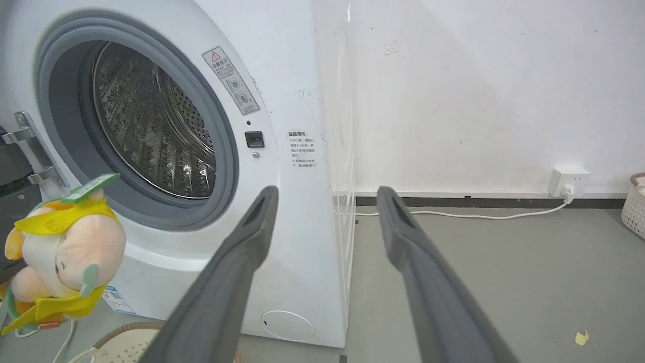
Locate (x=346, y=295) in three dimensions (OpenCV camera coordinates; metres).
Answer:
(0.054, 0.243, 0.512)

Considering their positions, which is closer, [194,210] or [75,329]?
[194,210]

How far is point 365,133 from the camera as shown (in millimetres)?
813

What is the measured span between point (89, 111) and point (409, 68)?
75.1cm

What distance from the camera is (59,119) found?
0.381 meters

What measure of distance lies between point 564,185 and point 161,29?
3.575 feet

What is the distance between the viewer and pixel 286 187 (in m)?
0.324

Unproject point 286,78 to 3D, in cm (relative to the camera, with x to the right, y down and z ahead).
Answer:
(-3.5, -10.5, 25.7)

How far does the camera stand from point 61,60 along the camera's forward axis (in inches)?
12.92

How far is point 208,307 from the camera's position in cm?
6.1

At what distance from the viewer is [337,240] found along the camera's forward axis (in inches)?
14.95

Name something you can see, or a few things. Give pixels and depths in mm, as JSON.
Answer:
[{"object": "wall socket", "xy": [568, 180], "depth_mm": 748}]

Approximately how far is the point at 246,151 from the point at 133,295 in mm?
510

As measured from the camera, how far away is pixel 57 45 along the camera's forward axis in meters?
0.306

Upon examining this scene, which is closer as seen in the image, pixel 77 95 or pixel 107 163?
pixel 77 95

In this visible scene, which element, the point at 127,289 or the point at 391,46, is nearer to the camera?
the point at 127,289

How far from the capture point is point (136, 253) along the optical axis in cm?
48.1

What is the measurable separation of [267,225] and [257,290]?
0.414 metres
